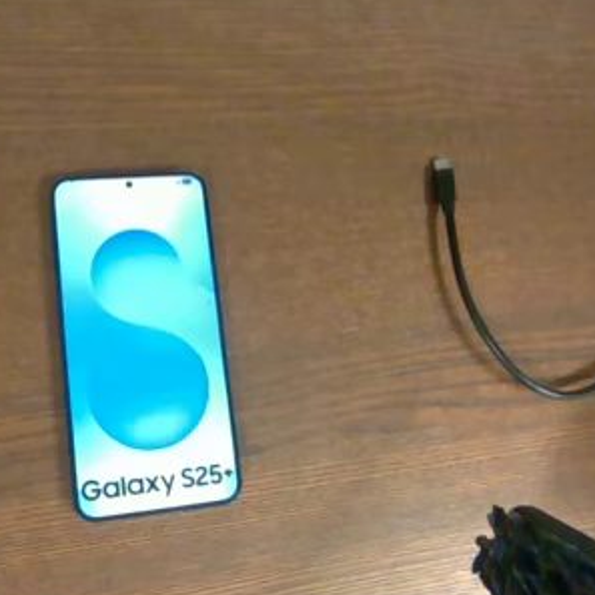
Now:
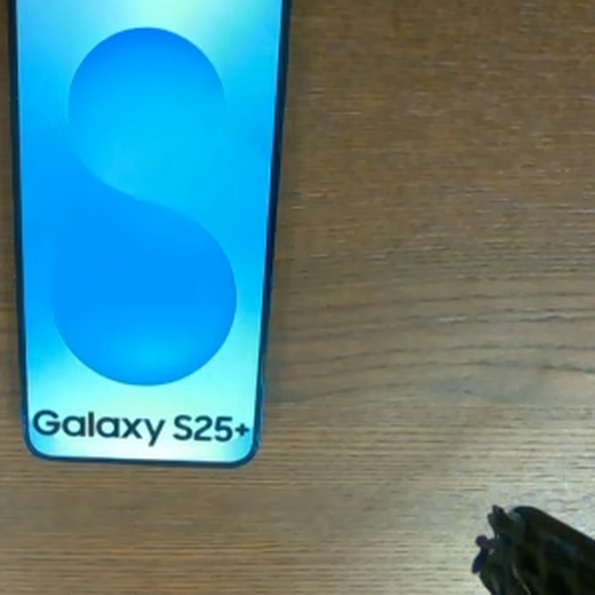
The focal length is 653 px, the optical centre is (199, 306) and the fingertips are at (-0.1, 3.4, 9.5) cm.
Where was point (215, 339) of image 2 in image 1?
[199, 410]
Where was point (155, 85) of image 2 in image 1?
[141, 259]
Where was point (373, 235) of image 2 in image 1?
[281, 334]
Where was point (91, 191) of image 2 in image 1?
[110, 323]
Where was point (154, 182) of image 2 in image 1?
[148, 315]
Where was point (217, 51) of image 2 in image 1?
[173, 238]
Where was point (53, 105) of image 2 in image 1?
[82, 275]
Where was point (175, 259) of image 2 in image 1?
[166, 360]
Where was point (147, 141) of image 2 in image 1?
[140, 290]
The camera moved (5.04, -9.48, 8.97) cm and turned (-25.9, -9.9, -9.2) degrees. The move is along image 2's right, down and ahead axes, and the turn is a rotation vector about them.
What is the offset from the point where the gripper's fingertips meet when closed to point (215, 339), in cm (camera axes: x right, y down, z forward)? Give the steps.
Match in image 1: (199, 410)
Lens distortion: small
Corrected for the turn = (199, 410) rotated by (25.9, 9.9, 9.2) degrees = (324, 116)
Parallax in y = 116 - 339 = -223 px
Pixels from centre = 116 - 306 = -190 px
Depth = (focal length * move down - pixels from centre * move ahead) / parallax = (653 * (-9.48) - (-190) * 8.97) / (-223) = (-6190.44 - (-1704.3)) / (-223) = -4486.14 / (-223) = 20.1 cm
Right of the camera = (x - centre x) * depth / focal length = (215 - 199) * 20.1 / 653 = 0.5 cm
Down from the camera = (y - centre y) * depth / focal length = (339 - 306) * 20.1 / 653 = 1.0 cm
Offset = (right, down, depth) - fingertips = (0.5, 1.0, 20.1) - (-0.1, 3.4, 9.5) = (0.6, -2.4, 10.6) cm
Between the fingers? no
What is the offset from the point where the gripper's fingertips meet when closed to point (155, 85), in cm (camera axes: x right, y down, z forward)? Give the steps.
Match in image 1: (141, 259)
Lens distortion: small
Corrected for the turn = (141, 259) rotated by (25.9, 9.9, 9.2) degrees = (292, -72)
Parallax in y = -72 - 85 = -157 px
Pixels from centre = -72 - 306 = -378 px
Depth = (focal length * move down - pixels from centre * move ahead) / parallax = (653 * (-9.48) - (-378) * 8.97) / (-157) = (-6190.44 - (-3390.66)) / (-157) = -2799.78 / (-157) = 17.8 cm
Right of the camera = (x - centre x) * depth / focal length = (155 - 199) * 17.8 / 653 = -1.2 cm
Down from the camera = (y - centre y) * depth / focal length = (85 - 306) * 17.8 / 653 = -6.0 cm
Offset = (right, down, depth) - fingertips = (-1.2, -6.0, 17.8) - (-0.1, 3.4, 9.5) = (-1.1, -9.4, 8.3) cm
Between the fingers? no
